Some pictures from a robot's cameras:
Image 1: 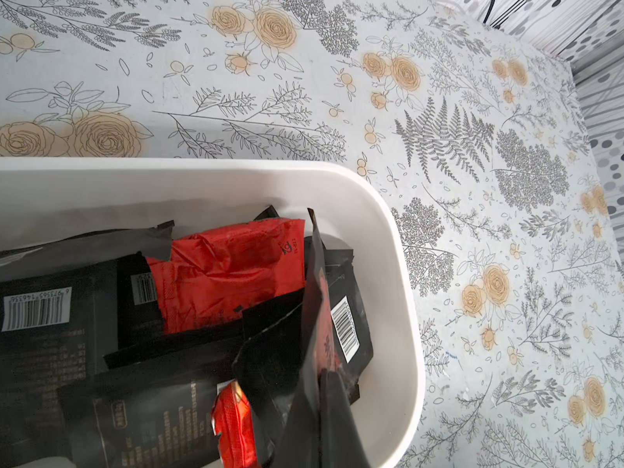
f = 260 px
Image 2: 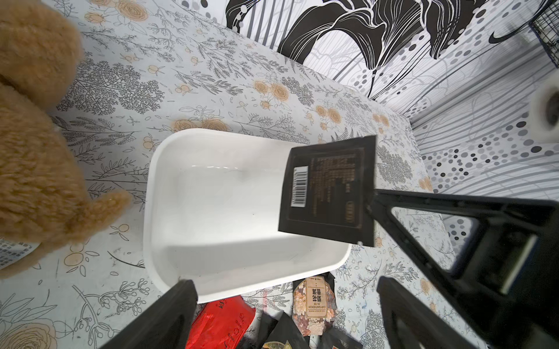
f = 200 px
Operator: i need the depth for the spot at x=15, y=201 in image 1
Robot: 11.9 cm
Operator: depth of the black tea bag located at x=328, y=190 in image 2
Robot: 16.0 cm
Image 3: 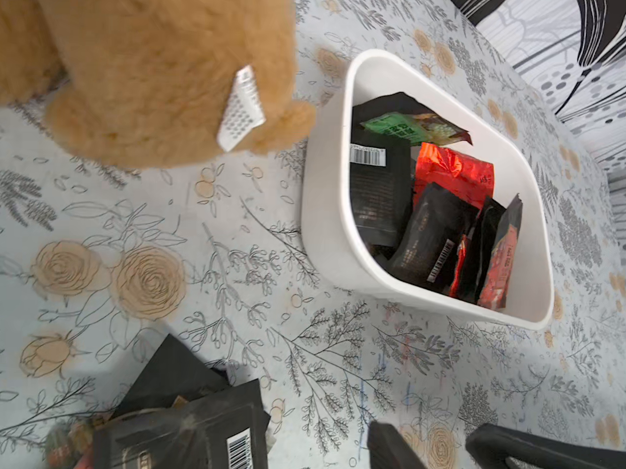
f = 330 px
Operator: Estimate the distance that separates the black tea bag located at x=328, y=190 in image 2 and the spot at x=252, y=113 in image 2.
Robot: 23.8 cm
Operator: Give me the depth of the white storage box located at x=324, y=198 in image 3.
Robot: 21.0 cm
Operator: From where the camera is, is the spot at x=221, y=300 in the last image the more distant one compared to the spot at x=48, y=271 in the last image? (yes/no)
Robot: yes
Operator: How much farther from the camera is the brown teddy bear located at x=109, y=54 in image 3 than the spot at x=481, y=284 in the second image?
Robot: 2.4 cm
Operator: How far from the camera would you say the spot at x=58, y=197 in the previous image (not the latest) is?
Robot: 13.3 cm
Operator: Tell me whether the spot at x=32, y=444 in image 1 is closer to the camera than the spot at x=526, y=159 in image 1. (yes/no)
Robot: yes
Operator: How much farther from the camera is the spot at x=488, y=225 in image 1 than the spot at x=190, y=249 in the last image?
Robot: 9.6 cm
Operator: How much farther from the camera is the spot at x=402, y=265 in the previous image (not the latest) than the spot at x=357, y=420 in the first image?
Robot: 23.2 cm
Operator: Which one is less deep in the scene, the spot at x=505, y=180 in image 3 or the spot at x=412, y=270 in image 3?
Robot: the spot at x=412, y=270 in image 3
